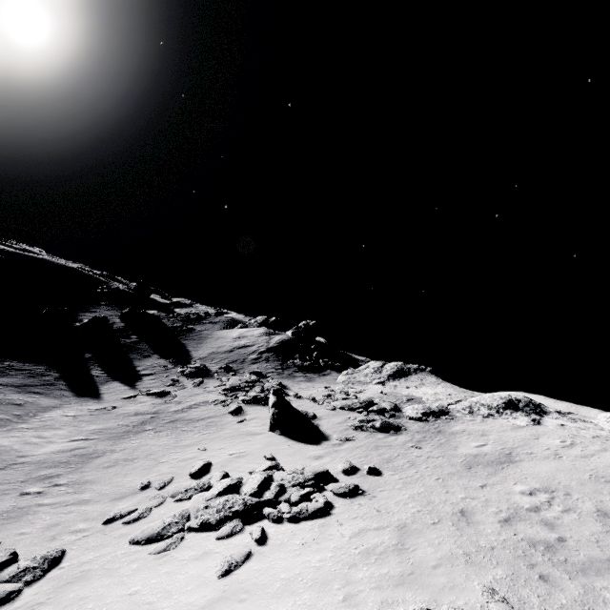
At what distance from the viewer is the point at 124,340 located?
36.3 m

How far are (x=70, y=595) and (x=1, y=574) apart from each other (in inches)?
96.3

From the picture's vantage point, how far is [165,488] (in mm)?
13000

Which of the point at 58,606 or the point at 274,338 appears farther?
the point at 274,338

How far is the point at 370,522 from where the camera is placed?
9258mm

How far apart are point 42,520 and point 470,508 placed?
14611 millimetres

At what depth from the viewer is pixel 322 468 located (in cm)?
1272

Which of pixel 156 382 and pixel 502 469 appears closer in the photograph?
pixel 502 469

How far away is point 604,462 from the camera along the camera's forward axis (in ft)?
41.9

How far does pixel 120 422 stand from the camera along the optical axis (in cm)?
2038

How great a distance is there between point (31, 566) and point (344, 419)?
14990 millimetres

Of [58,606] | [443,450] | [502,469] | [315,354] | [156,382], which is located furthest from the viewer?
[315,354]

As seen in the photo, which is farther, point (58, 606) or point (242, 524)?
point (242, 524)

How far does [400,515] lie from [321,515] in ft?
8.23

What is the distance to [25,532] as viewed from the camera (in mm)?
10125

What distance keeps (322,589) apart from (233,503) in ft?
15.5

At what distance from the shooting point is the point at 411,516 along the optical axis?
938 cm

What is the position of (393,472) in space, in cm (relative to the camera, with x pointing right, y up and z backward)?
(363, -689, -1257)

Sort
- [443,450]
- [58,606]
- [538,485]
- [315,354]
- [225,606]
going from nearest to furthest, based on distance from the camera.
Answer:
[225,606] < [58,606] < [538,485] < [443,450] < [315,354]

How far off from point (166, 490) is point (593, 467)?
57.8 ft

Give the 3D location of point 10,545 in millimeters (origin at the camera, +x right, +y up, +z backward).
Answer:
(-9196, -7502, -9508)

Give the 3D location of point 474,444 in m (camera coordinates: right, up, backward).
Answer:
(8.57, -7.07, -15.45)

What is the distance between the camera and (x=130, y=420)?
20.7 metres
